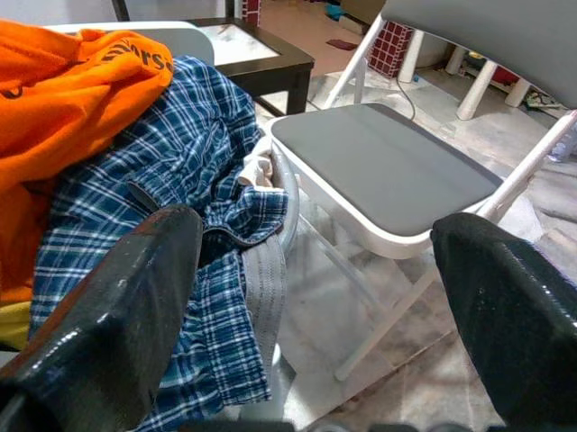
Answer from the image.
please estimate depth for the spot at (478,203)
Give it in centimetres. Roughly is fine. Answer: I'd say 66 centimetres.
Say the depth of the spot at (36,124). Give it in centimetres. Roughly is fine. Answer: About 21 centimetres from the camera.
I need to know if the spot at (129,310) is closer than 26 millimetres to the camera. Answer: no
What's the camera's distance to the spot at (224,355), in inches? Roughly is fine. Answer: The camera is 8 inches from the spot at (224,355).
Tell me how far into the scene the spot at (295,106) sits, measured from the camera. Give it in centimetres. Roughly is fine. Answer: The camera is 101 centimetres from the spot at (295,106).
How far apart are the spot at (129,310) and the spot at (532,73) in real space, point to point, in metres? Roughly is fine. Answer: Just about 0.75 metres.
